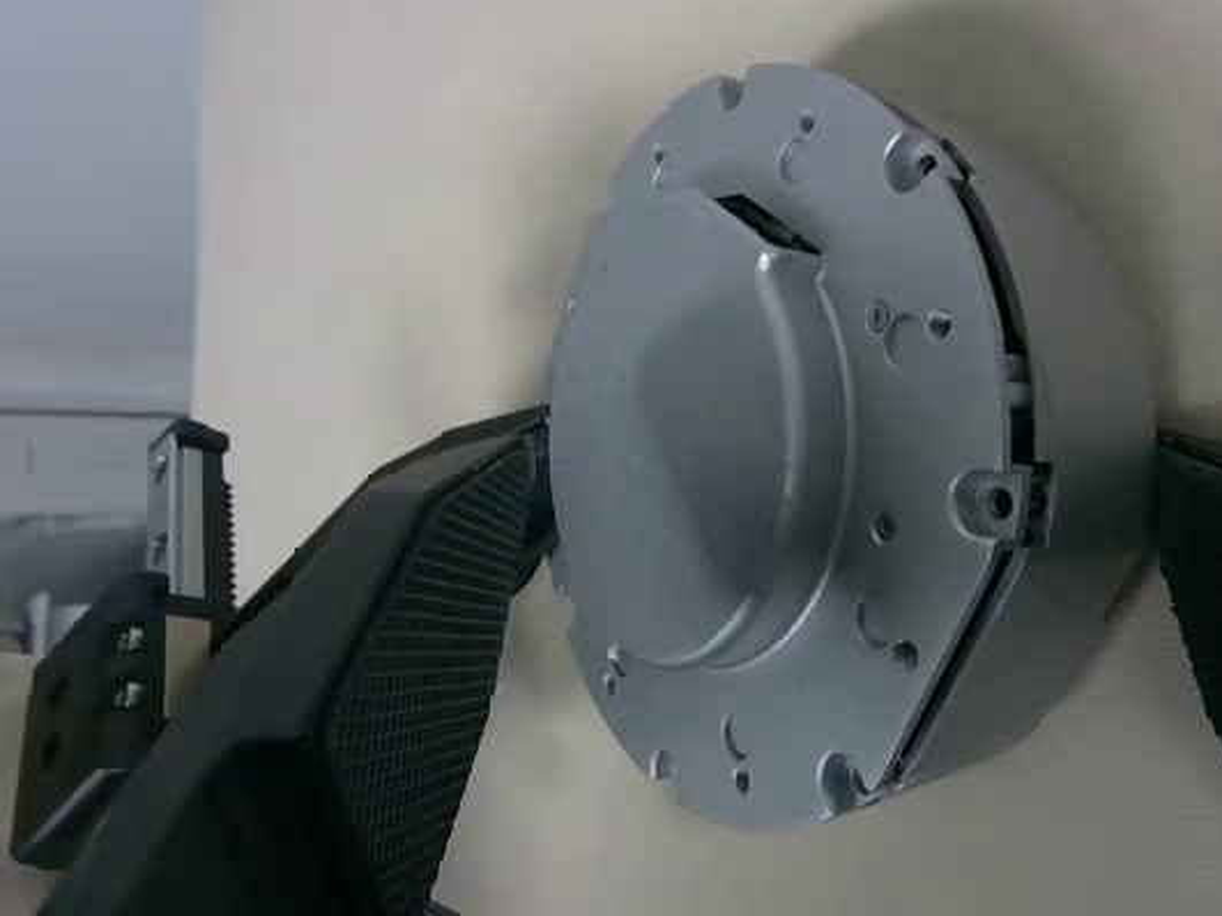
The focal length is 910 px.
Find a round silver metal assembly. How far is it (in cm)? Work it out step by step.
Position in the image: (857, 420)
Edge pixels: (852, 84), (852, 808)
Span in the image = 808 − 84 = 724 px
Real span ≈ 7.2 cm
Depth = focal length × real span ÷ span in the image = 910 × 7.2 ÷ 724 = 9.0 cm
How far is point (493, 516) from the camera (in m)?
0.089
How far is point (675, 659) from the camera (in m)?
0.100
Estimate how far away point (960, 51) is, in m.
0.123
